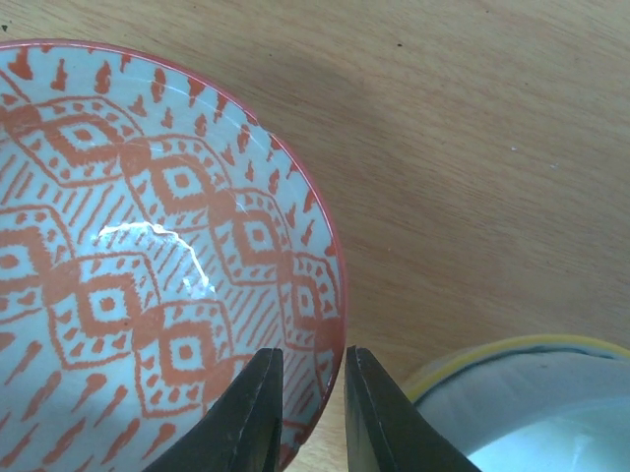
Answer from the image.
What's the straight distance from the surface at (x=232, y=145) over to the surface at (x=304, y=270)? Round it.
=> Approximately 4 cm.
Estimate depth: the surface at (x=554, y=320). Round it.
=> Approximately 17 cm.
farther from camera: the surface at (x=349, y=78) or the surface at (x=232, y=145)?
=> The surface at (x=349, y=78).
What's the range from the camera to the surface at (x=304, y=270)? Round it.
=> Approximately 10 cm.
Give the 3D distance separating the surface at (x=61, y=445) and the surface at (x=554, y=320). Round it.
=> Approximately 19 cm.
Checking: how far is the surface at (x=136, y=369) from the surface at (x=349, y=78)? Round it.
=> Approximately 13 cm.
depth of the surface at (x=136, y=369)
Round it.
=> Approximately 13 cm.
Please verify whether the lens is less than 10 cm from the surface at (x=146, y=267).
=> No.
